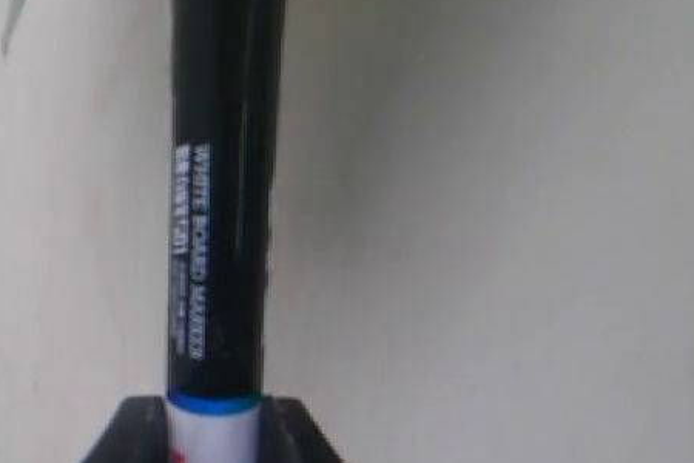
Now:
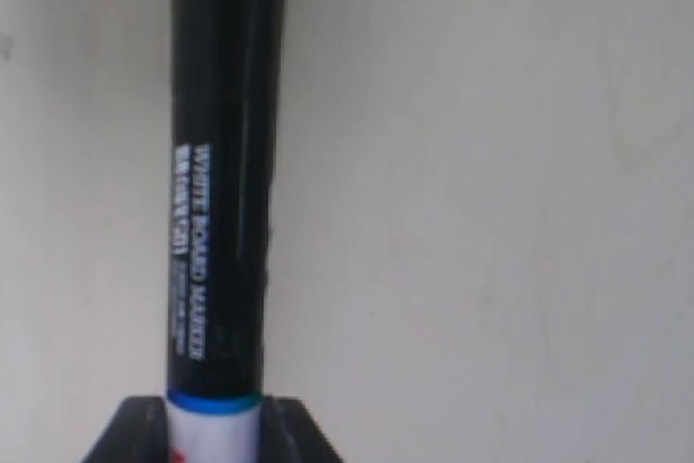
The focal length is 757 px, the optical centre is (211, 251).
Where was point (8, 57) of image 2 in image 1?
hidden
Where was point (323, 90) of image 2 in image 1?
[485, 128]
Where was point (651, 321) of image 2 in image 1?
out of view
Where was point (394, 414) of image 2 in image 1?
[532, 458]
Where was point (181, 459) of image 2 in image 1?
moved
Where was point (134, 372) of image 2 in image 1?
hidden
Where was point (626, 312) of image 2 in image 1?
out of view
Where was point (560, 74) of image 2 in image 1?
out of view
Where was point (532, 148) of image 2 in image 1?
out of view
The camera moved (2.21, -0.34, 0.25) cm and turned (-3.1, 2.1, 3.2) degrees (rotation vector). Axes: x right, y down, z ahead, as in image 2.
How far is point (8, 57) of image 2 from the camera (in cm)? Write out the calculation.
Same point in image 1: hidden, so can't triangulate
Depth ≈ 13.7 cm
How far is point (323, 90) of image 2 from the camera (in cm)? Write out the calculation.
Same point in image 1: (485, 128)
Lens distortion: small
With the camera's turn undone = (485, 128) rotated by (3.1, -2.1, -3.2) degrees = (448, 73)
Shift in x = 448 − 323 = 125 px
Pixels from centre = 448 − 211 = 237 px
Depth = (focal length × move right − pixels from centre × move ahead) / shift = (757 × 2.21 − 237 × 0.25) / 125 = (1672.97 − 59.25) / 125 = 1613.72 / 125 = 12.9 cm
